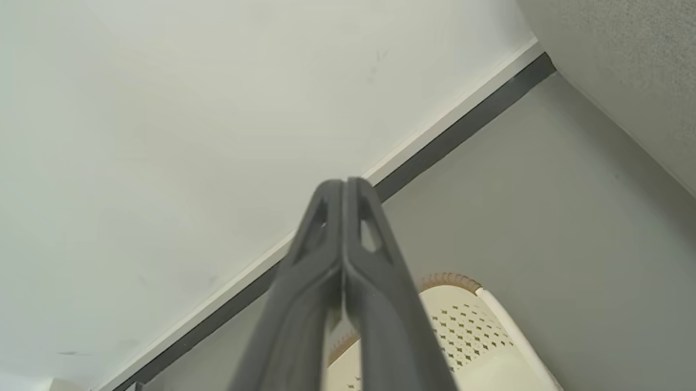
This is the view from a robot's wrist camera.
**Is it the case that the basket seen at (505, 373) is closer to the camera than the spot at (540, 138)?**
yes

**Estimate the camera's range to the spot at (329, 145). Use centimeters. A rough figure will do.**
72 cm

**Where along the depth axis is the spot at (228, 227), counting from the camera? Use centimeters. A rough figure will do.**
80 cm

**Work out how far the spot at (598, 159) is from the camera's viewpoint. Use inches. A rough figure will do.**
22 in

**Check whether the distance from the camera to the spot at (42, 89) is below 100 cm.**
yes

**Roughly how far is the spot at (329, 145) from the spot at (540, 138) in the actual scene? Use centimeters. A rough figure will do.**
31 cm

